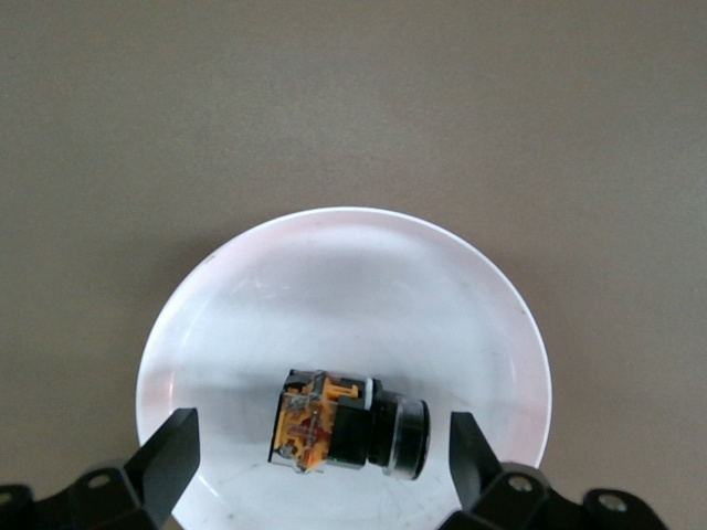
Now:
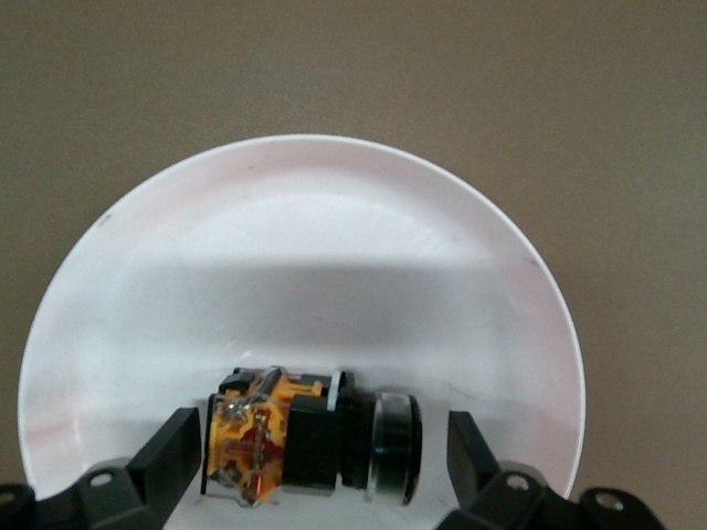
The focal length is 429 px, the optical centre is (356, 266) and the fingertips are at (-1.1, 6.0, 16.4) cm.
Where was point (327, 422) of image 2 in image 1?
[364, 418]
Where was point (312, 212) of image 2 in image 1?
[358, 257]
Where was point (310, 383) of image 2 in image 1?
[349, 386]
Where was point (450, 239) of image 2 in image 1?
[460, 286]
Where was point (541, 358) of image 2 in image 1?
[521, 376]
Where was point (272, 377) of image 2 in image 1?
[319, 379]
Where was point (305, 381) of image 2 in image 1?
[344, 384]
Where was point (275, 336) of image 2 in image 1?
[323, 347]
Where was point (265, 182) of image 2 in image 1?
[325, 232]
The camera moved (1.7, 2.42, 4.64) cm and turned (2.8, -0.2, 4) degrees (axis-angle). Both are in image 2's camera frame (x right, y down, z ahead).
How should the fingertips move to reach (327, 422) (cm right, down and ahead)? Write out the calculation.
Same point in image 1: (364, 418)
Lens distortion: small
With the camera's turn undone = (364, 418) rotated by (-2.8, 0.2, -4) degrees = (377, 441)
Shift in x = 377 − 327 = 50 px
Pixels from centre = 377 − 356 = 21 px
Depth = (focal length × move right − pixels from centre × move ahead) / shift = (429 × 1.7 − 21 × 4.64) / 50 = (729.3 − 97.44) / 50 = 631.86 / 50 = 12.6 cm
Right of the camera = (x − centre x) × depth / focal length = (327 − 356) × 12.6 / 429 = -0.9 cm
Down from the camera = (y − centre y) × depth / focal length = (422 − 266) × 12.6 / 429 = 4.6 cm
Offset = (right, down, depth) − fingertips = (-0.9, 4.6, 12.6) − (-1.1, 6.0, 16.4) = (0.2, -1.4, -3.8) cm
Would closing now pinch that exact spot? no
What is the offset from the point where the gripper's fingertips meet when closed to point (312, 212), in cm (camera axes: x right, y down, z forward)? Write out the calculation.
Same point in image 1: (358, 257)
Lens distortion: small
With the camera's turn undone = (358, 257) rotated by (-2.8, 0.2, -4) degrees = (360, 278)
Shift in y = 278 − 212 = 66 px
Pixels from centre = 278 − 266 = 12 px
Depth = (focal length × move down − pixels from centre × move ahead) / shift = (429 × 2.42 − 12 × 4.64) / 66 = (1038.18 − 55.68) / 66 = 982.5 / 66 = 14.9 cm
Right of the camera = (x − centre x) × depth / focal length = (312 − 356) × 14.9 / 429 = -1.5 cm
Down from the camera = (y − centre y) × depth / focal length = (212 − 266) × 14.9 / 429 = -1.9 cm
Offset = (right, down, depth) − fingertips = (-1.5, -1.9, 14.9) − (-1.1, 6.0, 16.4) = (-0.4, -7.9, -1.5) cm
Would closing now pinch that exact spot? no
